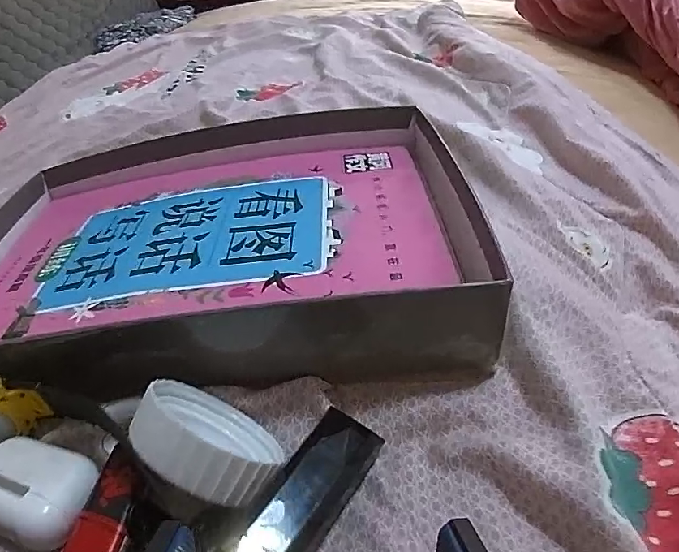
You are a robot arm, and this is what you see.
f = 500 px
Input: Compute the depth difference, the point at (39, 30) minus the point at (298, 97).
Output: Around 504mm
Input: How much distance separates the camera from the point at (213, 271)?
Output: Around 244mm
Input: Give the depth of the point at (254, 251) relative to the camera.
Output: Around 256mm
Input: Between the point at (348, 28) and the point at (502, 356), which is at greater depth?
Output: The point at (348, 28)
Input: How far is the point at (221, 0) from where the picture was taken?
Output: Around 1689mm
Input: Let me check the distance from the point at (298, 97) to the point at (254, 251).
Output: Around 301mm
